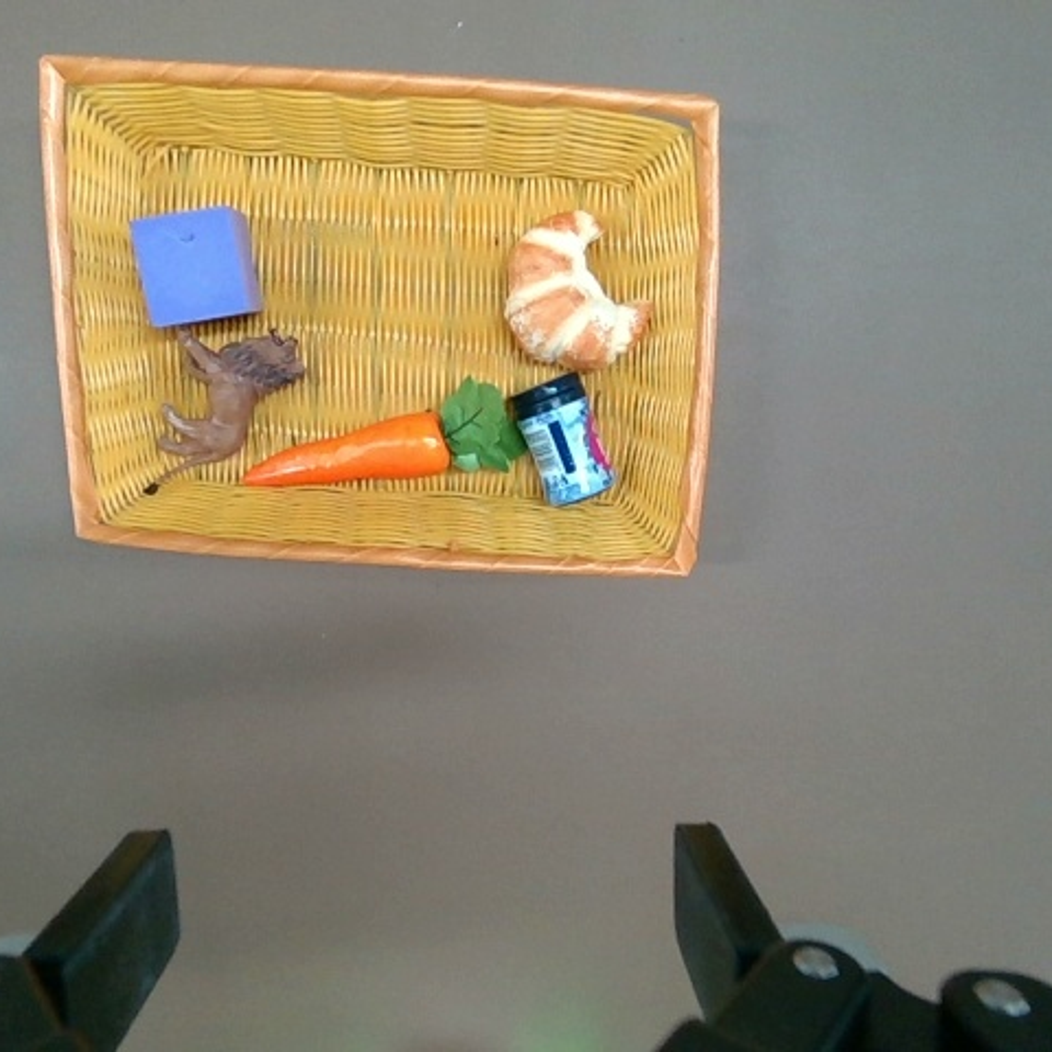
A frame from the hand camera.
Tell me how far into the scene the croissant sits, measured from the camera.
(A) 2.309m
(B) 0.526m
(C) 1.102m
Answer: (B)
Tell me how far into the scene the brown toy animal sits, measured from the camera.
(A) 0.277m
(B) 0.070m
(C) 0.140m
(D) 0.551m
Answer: (D)
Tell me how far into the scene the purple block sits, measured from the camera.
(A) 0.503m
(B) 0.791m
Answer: (A)
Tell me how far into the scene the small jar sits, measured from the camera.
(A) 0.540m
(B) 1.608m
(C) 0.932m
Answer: (A)
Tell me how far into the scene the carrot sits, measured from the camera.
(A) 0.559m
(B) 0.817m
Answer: (A)
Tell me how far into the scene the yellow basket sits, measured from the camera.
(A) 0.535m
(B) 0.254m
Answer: (A)
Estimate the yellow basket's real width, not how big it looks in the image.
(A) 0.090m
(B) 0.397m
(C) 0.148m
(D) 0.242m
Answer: (B)
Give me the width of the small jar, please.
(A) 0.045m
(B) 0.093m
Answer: (A)
